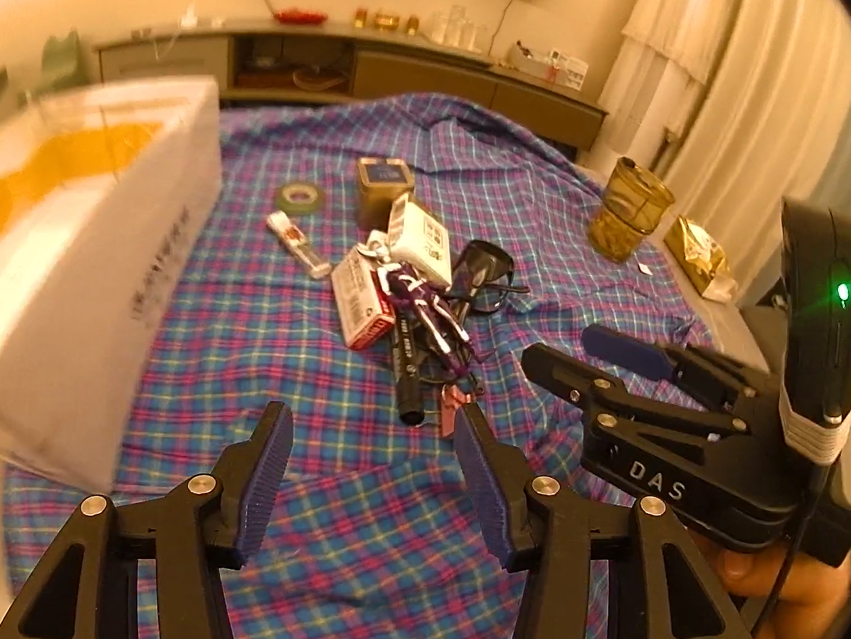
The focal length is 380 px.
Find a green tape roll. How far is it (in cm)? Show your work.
Position in the image: (301, 197)
Endpoints: (274, 199), (323, 199)
Size in the image = 323 - 274 = 49 px
Actual size ≈ 4.7 cm
Depth = focal length * actual size / size in the image = 380 * 4.7 / 49 = 36.4 cm
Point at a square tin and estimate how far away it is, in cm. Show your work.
Position in the image: (385, 189)
Endpoints: (359, 194), (413, 193)
Size in the image = sqrt((413 - 359)^2 + (194 - 193)^2) = 54 px
Actual size ≈ 4.6 cm
Depth = focal length * actual size / size in the image = 380 * 4.6 / 54 = 32.4 cm
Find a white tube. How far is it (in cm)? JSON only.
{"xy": [296, 243], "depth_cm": 30.3}
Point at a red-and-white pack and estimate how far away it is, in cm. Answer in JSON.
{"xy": [362, 298], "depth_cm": 25.8}
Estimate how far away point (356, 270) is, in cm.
27.2
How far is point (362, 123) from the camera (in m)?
0.465
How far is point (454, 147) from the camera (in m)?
0.458
